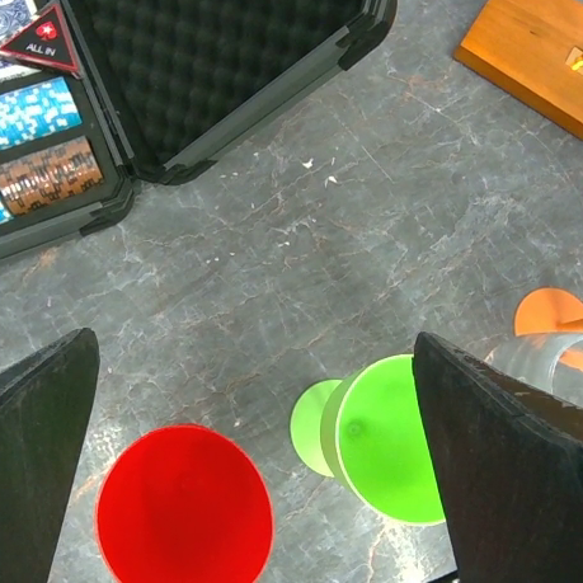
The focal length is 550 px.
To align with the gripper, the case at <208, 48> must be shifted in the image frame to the right.
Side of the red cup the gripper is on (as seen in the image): right
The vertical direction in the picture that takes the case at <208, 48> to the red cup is down.
